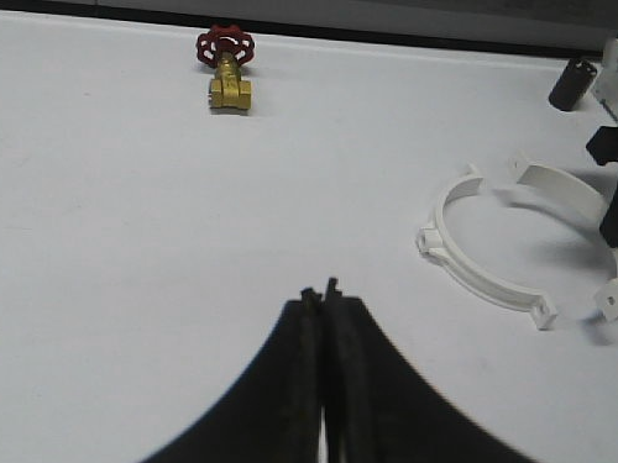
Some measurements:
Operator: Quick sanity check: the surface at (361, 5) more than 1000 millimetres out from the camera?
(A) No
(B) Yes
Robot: A
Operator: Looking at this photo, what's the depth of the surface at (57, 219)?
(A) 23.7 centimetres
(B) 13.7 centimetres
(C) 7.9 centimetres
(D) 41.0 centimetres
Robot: D
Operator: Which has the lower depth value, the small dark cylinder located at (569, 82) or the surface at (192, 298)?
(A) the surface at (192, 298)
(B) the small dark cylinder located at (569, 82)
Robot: A
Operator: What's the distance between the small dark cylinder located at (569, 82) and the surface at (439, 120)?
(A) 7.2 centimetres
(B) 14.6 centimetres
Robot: B
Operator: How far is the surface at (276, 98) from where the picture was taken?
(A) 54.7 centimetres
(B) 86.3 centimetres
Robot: A
